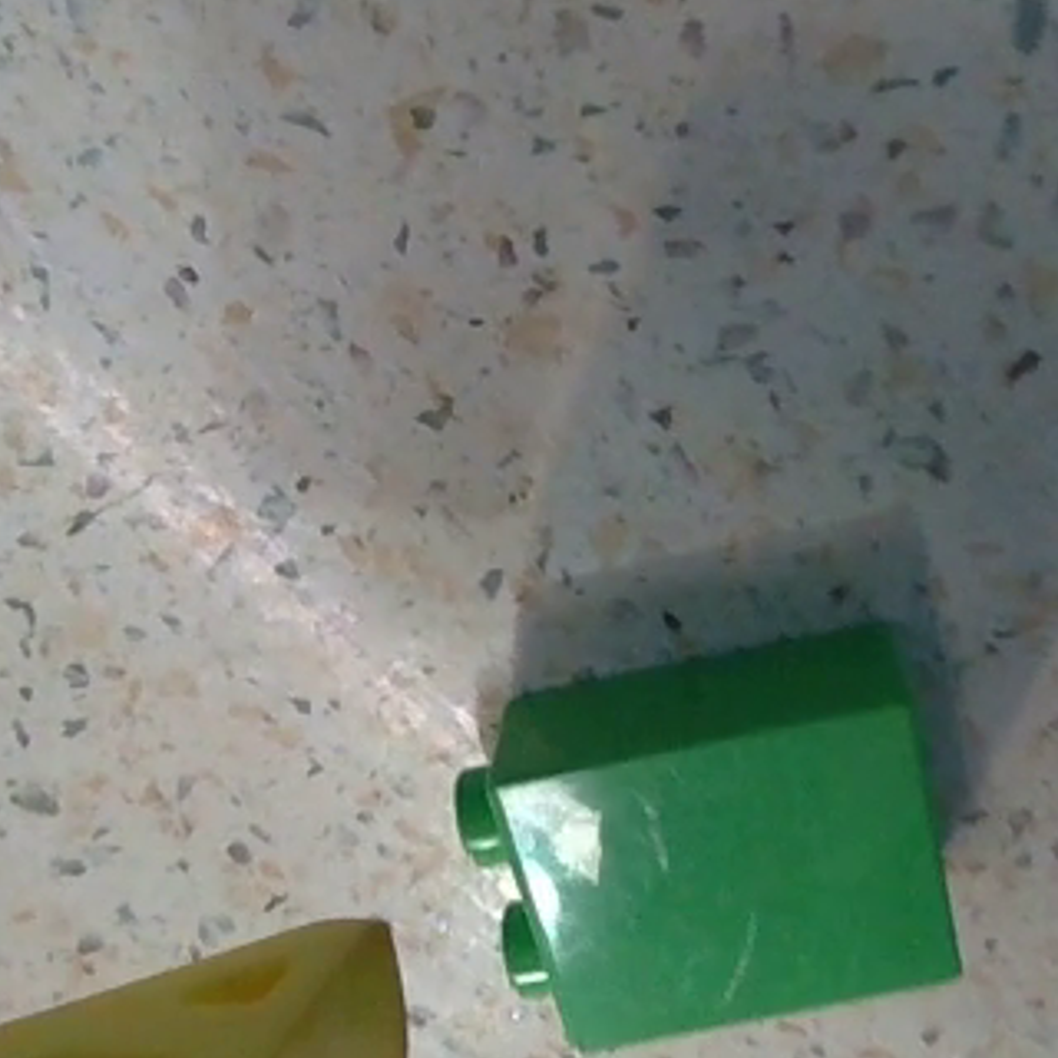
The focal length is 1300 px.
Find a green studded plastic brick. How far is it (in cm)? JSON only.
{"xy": [715, 834], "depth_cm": 11.5}
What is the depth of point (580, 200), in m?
0.111
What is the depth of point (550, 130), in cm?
10.8
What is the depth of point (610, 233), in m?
0.112
